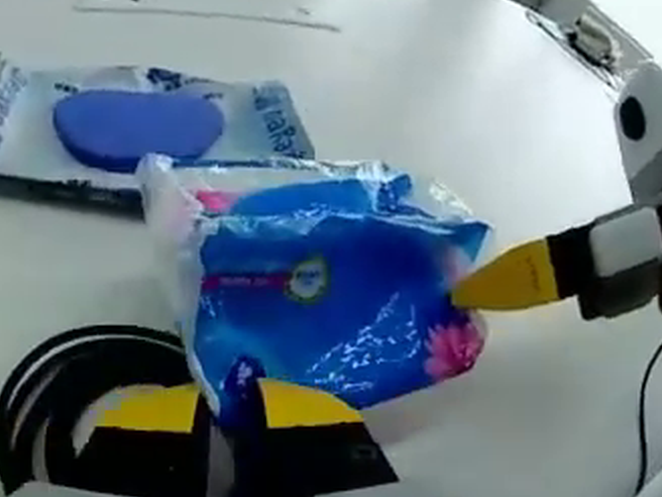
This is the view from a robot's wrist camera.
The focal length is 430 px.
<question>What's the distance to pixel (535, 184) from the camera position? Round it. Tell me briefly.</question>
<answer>From the lens, pixel (535, 184) is about 40 centimetres away.</answer>
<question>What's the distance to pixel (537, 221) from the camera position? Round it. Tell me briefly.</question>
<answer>From the lens, pixel (537, 221) is about 36 centimetres away.</answer>
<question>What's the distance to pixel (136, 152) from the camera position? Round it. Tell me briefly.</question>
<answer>From the lens, pixel (136, 152) is about 21 centimetres away.</answer>
